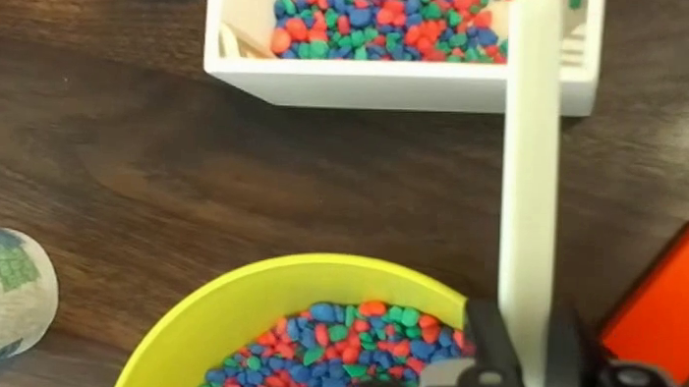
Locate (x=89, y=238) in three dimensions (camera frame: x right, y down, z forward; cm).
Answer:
(-11.7, 2.1, 34.1)

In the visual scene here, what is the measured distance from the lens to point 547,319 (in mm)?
156

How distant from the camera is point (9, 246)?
324 mm

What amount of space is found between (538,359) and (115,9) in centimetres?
26.6

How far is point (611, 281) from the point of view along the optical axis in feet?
0.887

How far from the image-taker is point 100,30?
346mm

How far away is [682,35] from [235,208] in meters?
0.193

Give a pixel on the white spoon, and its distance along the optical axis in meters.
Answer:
(531, 164), 0.150 meters

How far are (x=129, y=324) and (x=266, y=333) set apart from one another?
0.085m

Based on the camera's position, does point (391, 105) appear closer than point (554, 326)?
No

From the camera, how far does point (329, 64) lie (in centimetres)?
24.4

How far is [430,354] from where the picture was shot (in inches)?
10.02

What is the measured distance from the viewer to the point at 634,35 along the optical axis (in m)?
0.275

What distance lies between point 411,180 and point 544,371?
0.147 metres

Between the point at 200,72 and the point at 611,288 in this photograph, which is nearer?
the point at 611,288

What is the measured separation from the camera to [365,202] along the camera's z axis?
0.302 metres

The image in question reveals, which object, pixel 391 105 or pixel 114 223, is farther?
pixel 114 223

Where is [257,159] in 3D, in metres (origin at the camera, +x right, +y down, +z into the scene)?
(-0.037, -0.014, 0.319)

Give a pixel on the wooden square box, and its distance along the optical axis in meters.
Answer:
(390, 86), 0.255 meters
